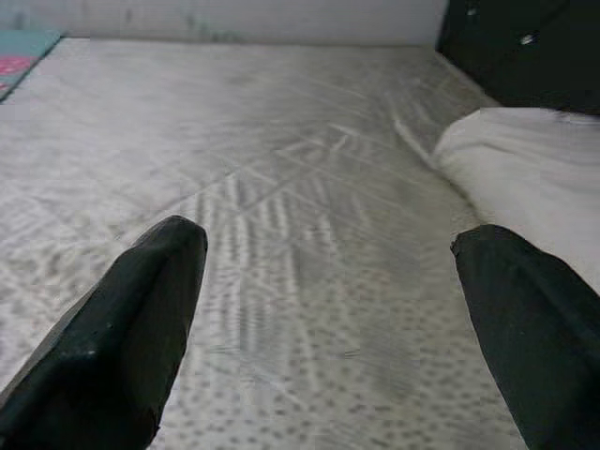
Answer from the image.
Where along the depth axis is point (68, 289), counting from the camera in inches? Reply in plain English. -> I'd say 20.4 inches.
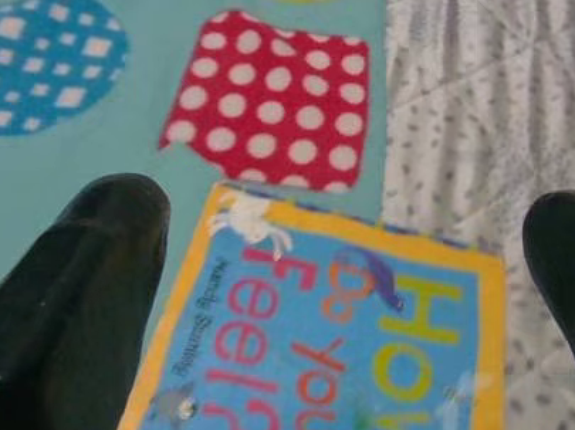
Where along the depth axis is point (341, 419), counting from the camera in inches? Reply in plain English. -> I'd say 12.1 inches.
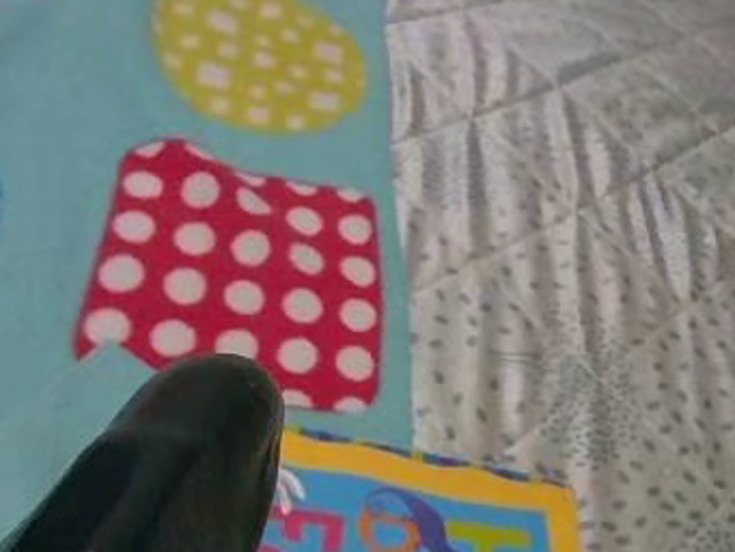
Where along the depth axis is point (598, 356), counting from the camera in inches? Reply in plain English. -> I'd say 19.3 inches.
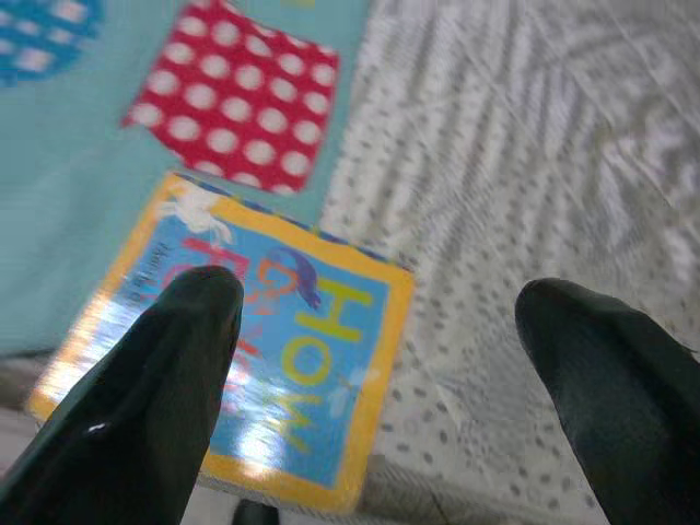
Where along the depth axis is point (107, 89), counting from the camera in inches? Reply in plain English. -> I'd say 12.9 inches.
